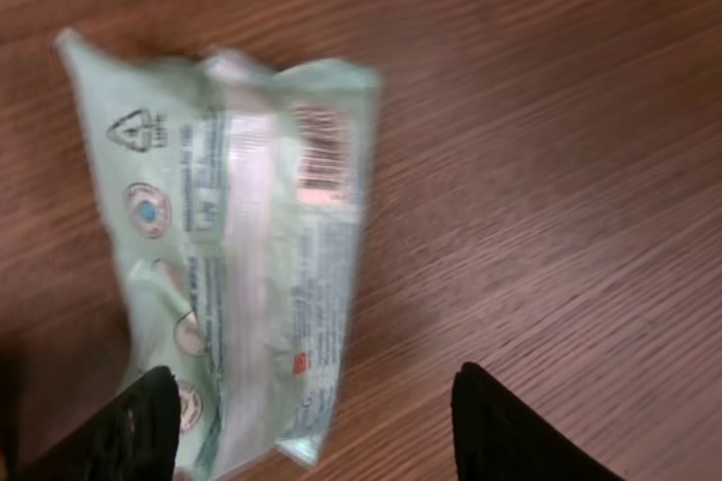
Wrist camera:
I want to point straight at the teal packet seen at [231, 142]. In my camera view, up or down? Up
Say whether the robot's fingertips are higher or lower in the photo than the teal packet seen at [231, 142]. Lower
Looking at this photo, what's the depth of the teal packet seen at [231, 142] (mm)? 104 millimeters
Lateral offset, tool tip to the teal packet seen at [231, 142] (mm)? Left 19 millimeters
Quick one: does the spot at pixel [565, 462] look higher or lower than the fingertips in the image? Lower
